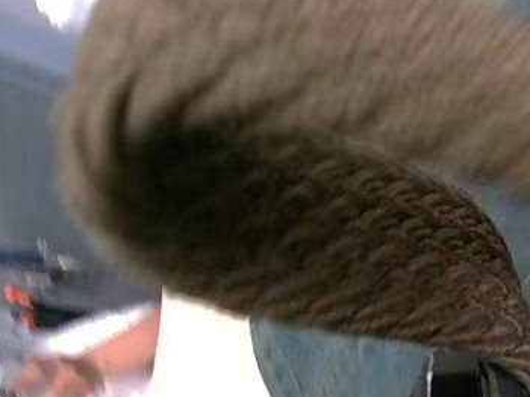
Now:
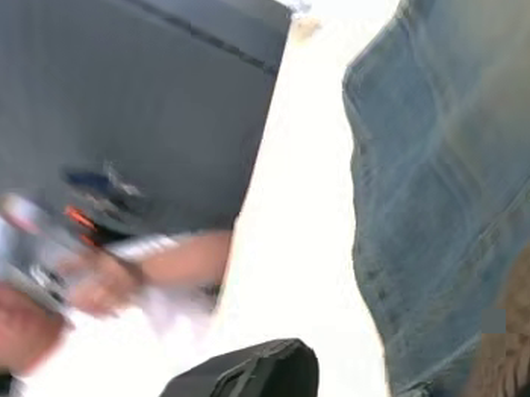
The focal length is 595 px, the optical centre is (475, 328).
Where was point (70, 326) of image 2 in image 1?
out of view
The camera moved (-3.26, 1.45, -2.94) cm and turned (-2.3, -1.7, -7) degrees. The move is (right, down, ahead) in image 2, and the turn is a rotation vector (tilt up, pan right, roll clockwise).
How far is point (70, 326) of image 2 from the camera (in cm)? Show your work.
Same point in image 1: out of view, so can't triangulate
Depth by eye ~ 89.5 cm
